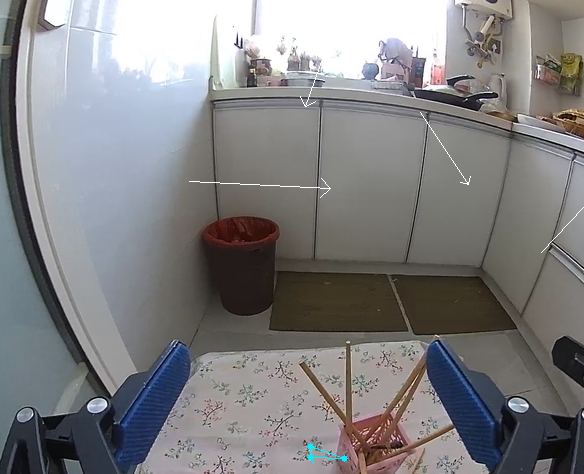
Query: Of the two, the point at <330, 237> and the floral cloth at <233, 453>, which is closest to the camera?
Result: floral cloth at <233, 453>
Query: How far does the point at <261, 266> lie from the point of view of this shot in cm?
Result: 99.7
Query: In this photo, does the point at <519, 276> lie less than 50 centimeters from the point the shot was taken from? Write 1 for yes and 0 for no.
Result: 0
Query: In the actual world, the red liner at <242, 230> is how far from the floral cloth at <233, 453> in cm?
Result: 86.2
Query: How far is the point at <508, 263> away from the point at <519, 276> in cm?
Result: 10.0
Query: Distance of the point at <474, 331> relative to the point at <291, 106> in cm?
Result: 109.1
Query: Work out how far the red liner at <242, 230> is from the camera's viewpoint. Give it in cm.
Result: 113.9
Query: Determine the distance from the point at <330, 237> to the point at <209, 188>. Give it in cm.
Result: 52.3
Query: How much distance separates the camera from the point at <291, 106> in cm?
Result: 100.7
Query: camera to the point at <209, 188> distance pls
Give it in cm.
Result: 108.5
